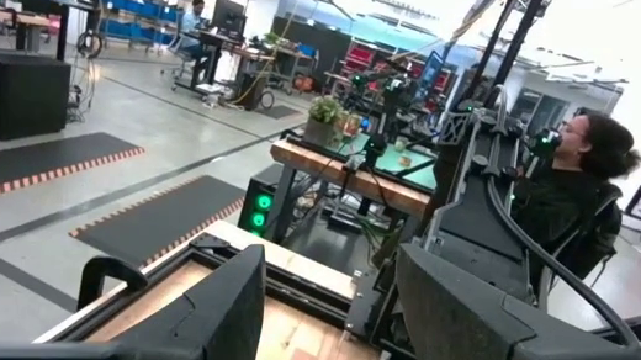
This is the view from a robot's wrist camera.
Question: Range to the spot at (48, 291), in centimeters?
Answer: approx. 165 cm

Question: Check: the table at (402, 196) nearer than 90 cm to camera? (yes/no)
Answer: no

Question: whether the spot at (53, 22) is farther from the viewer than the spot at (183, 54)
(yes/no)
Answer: no

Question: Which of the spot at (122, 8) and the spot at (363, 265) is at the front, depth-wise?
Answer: the spot at (363, 265)

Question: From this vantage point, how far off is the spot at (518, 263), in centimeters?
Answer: approx. 26 cm

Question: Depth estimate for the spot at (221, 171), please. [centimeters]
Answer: approx. 361 cm

